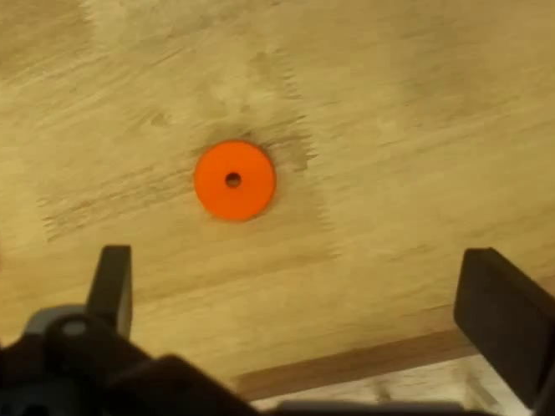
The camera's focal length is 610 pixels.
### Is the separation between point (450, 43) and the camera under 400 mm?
yes

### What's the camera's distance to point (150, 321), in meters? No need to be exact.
I'd say 0.30 m.

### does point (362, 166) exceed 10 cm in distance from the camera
yes

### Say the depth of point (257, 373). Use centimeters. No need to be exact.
It's 30 cm away.

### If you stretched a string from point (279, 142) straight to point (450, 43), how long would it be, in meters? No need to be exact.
It comes to 0.09 m.

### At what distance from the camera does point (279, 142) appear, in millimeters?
290 mm or so.

